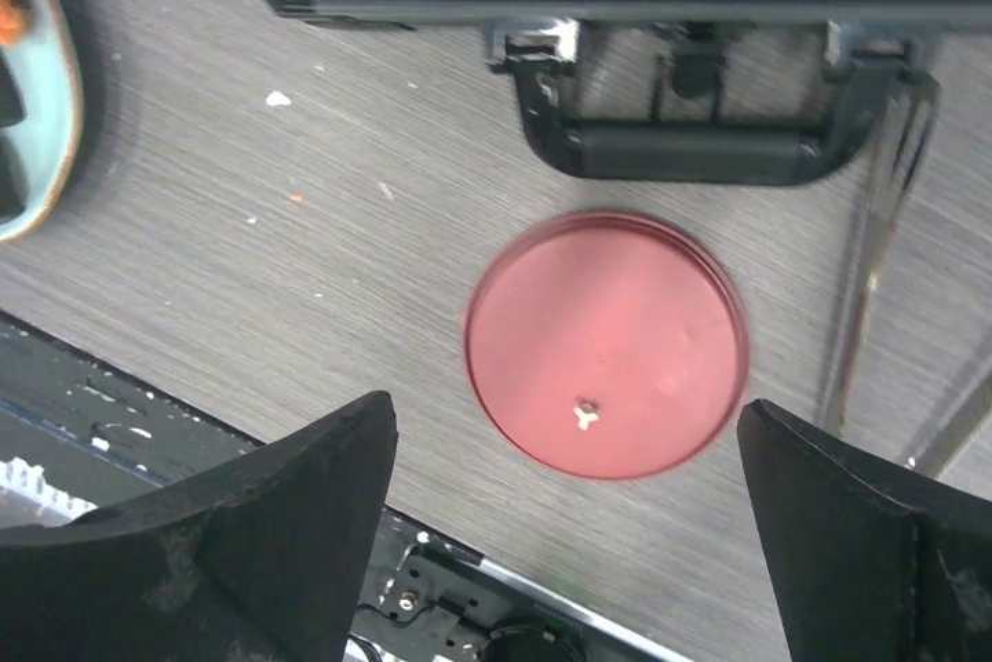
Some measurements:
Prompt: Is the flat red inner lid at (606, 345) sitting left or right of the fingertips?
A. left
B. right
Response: B. right

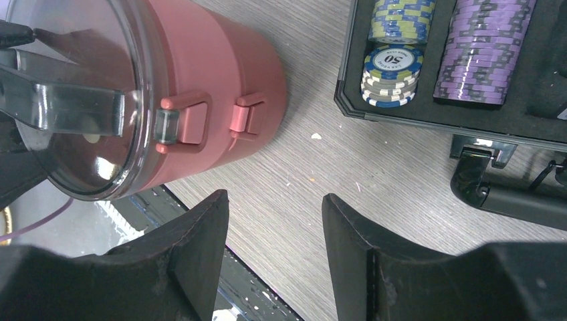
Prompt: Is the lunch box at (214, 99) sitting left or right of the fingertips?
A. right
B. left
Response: B. left

